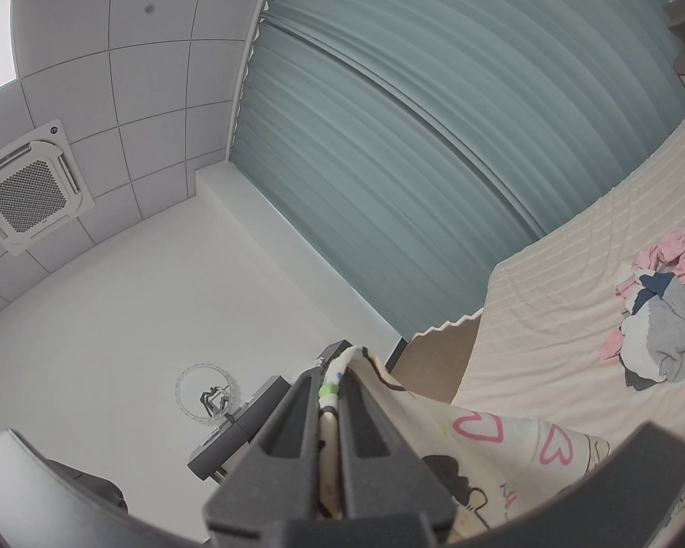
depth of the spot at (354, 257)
6.9 ft
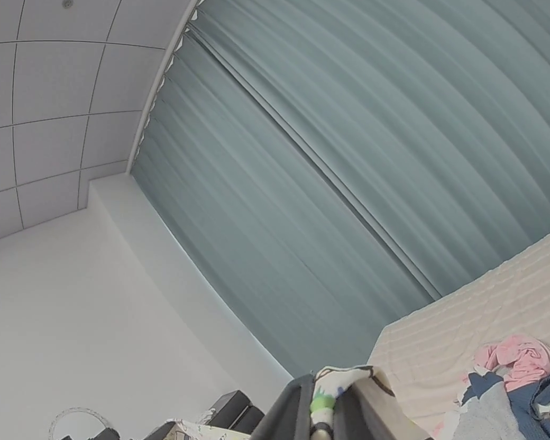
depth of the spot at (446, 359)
2.4 ft
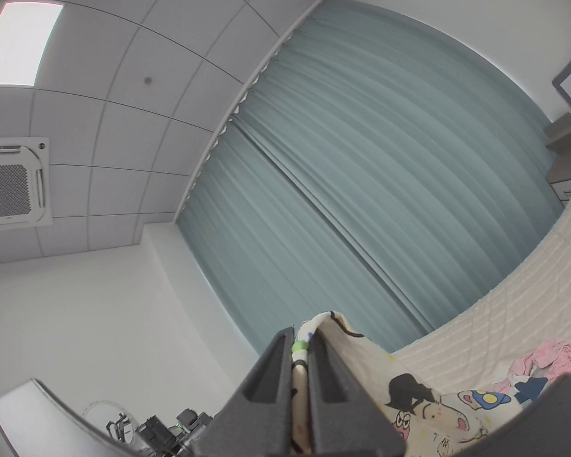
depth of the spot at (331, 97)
4.1 ft
